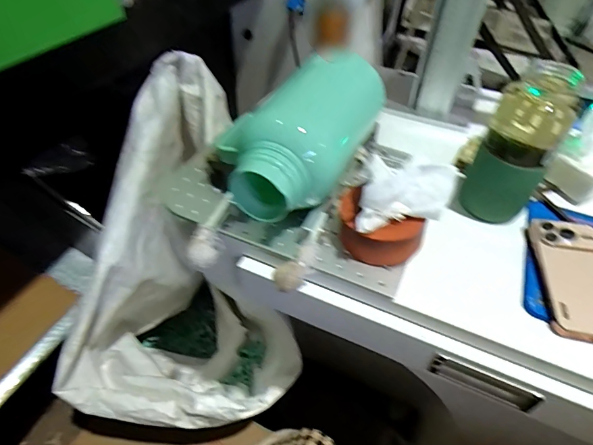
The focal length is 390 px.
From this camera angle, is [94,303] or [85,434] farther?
[85,434]

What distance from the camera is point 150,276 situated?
79.2 centimetres

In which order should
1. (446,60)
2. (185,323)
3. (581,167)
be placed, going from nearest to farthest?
(581,167)
(446,60)
(185,323)

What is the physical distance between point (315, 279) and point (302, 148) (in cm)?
15.0

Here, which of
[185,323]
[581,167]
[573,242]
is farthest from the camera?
[185,323]

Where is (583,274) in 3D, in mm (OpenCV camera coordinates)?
(323, 59, 439)

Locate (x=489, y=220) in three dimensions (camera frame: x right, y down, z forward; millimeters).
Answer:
(256, -3, 519)

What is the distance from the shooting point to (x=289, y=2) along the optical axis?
3.951 ft

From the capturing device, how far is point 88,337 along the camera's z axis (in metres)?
0.706

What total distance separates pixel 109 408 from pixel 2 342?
325mm

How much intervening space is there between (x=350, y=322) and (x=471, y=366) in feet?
0.445

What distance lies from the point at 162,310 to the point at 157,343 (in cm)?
14.6

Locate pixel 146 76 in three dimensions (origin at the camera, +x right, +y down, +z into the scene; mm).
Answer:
(-319, -309, 831)

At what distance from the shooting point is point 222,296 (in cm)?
93.0

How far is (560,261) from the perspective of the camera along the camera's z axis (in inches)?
17.91

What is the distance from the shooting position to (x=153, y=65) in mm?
827

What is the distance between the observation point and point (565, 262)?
45.3 centimetres

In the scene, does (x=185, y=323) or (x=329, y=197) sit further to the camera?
(x=185, y=323)

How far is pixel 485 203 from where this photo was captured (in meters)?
0.509

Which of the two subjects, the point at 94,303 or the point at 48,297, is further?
the point at 48,297

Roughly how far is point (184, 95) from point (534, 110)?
0.695 metres

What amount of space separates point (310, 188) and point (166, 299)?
1.964 ft

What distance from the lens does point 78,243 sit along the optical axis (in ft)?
3.154
